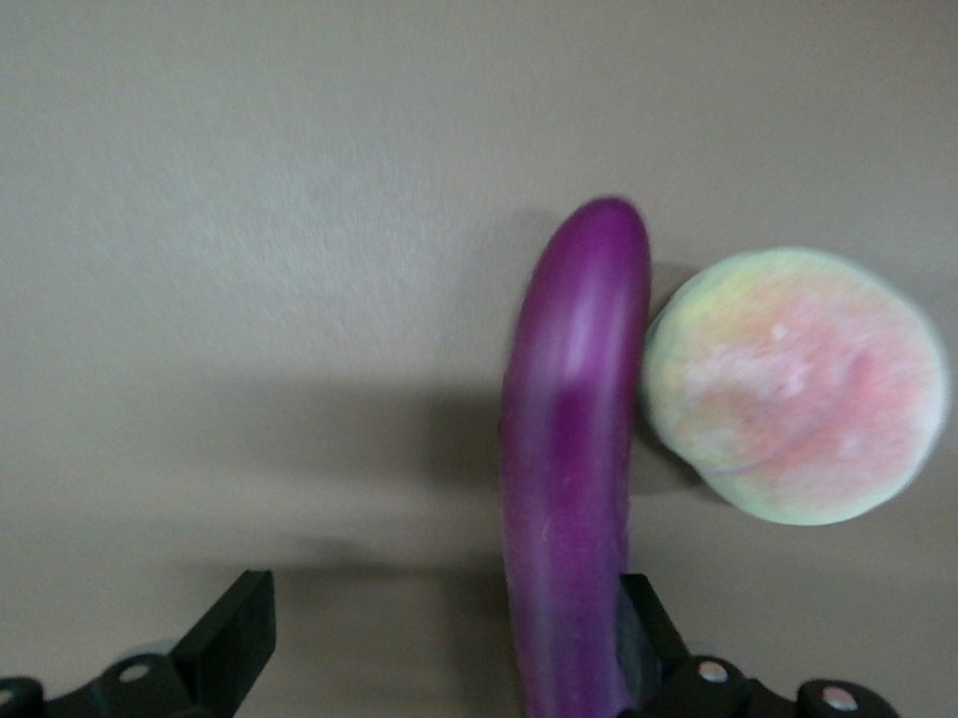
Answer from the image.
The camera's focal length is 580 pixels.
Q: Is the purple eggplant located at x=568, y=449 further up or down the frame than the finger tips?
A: up
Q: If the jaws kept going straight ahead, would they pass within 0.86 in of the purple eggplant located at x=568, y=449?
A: no
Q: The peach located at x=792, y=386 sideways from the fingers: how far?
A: 0.087 m to the right
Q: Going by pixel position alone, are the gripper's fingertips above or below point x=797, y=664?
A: above
